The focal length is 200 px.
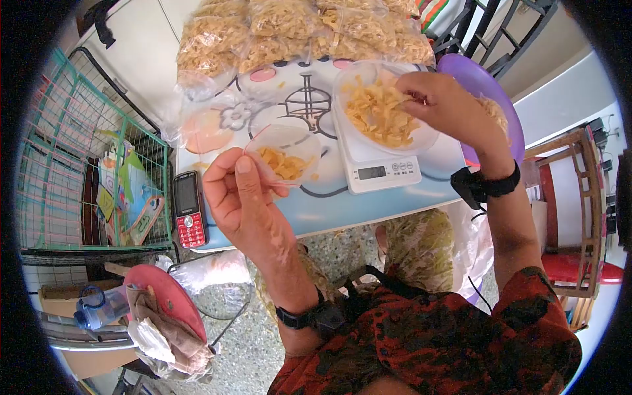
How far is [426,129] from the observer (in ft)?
0.975

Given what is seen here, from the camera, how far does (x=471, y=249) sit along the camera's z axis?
35.4 cm

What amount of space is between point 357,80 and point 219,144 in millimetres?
253

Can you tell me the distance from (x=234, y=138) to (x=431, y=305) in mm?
424

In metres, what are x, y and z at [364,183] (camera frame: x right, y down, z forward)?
(0.063, -0.022, 0.314)

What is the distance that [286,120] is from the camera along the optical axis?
1.090ft

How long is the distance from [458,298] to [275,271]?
0.916 feet

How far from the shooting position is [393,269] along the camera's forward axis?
419 millimetres

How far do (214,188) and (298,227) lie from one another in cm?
16.2

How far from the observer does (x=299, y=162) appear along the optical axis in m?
0.261

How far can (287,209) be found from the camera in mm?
310

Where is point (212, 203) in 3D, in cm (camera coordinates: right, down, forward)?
(-10.8, 0.5, 17.6)

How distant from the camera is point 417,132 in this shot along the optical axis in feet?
0.966

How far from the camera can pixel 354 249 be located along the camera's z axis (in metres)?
0.831

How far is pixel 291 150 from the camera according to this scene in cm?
27.9

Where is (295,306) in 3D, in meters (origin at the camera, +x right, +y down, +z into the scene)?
(-0.037, 0.138, 0.231)

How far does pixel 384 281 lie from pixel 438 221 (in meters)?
0.190

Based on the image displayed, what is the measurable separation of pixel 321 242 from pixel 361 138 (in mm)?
619
